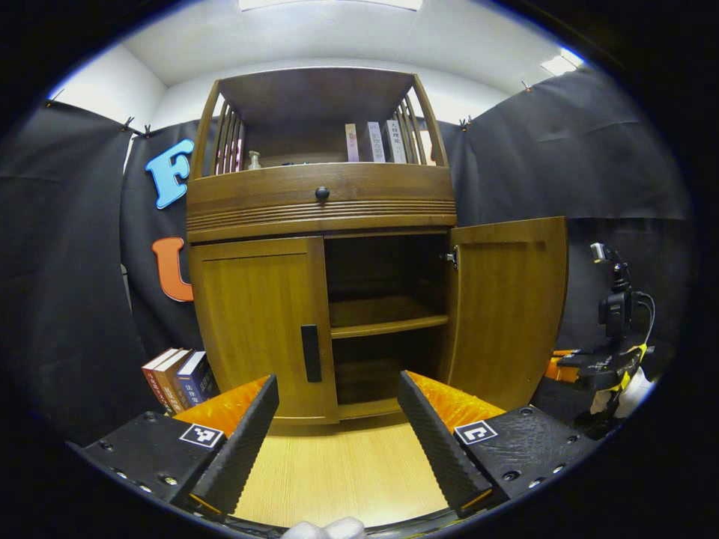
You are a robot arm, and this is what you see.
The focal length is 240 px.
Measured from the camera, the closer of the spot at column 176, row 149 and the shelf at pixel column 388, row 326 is the shelf at pixel column 388, row 326.
